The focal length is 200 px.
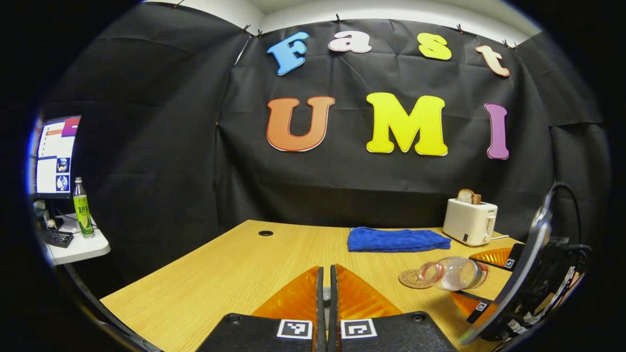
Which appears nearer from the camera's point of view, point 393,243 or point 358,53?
point 393,243

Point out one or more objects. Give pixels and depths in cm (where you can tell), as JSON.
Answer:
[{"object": "round coaster", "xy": [411, 279], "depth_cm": 32.8}, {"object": "monitor", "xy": [55, 156]}, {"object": "white toaster", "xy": [470, 221], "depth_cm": 45.8}, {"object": "folded blue cloth", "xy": [398, 239], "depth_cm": 52.9}, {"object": "green bottle", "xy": [83, 208]}, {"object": "wooden table", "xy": [214, 269], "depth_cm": 35.1}]

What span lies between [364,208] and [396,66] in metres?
0.756

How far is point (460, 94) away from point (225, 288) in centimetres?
113.2

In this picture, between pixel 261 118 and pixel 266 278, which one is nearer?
pixel 266 278

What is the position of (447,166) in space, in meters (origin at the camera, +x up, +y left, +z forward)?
(0.051, -0.530, 0.641)

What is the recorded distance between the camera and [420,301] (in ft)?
0.808

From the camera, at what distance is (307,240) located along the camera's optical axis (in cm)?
58.9

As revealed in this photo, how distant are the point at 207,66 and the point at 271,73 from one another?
14.30 inches

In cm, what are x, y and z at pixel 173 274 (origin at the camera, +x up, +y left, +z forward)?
(-22.8, 30.4, 28.4)

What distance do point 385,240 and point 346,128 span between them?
0.505 metres

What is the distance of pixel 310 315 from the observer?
0.074 metres

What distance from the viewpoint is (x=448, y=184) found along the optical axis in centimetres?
63.9

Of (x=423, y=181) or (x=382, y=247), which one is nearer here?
(x=382, y=247)

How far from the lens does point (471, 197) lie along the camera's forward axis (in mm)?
515

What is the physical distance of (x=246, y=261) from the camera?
16.28 inches

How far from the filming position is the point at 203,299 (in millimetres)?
235

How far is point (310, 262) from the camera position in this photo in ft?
1.435
